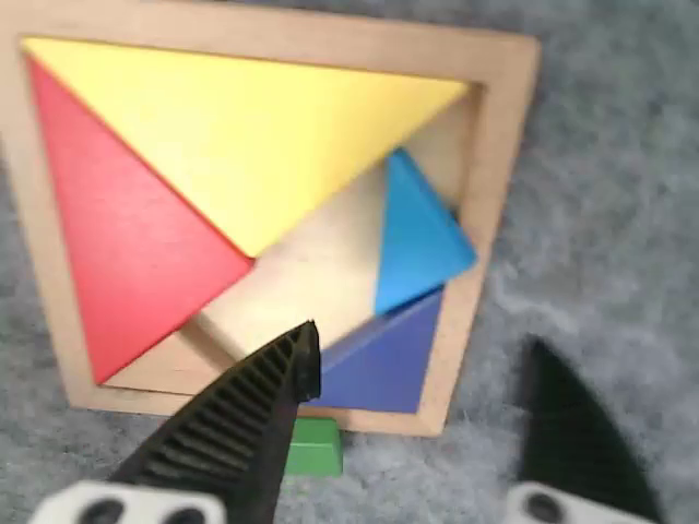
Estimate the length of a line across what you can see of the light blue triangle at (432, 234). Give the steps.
True span ≈ 2.4 cm
Opposite edges: (382, 231), (467, 237)
Span in pixels = √((467 − 382)² + (237 − 231)²) = 85 px
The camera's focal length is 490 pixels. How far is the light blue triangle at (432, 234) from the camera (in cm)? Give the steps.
Distance from the camera = focal length × true span ÷ span in pixels = 490 × 2.4 ÷ 85 = 13.8 cm
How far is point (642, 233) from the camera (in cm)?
13.9
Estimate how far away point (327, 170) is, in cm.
13.6
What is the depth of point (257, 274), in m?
0.156
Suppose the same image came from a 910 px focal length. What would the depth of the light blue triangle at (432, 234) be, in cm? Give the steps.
Distance from the camera = focal length × true span ÷ span in pixels = 910 × 2.4 ÷ 85 = 25.7 cm
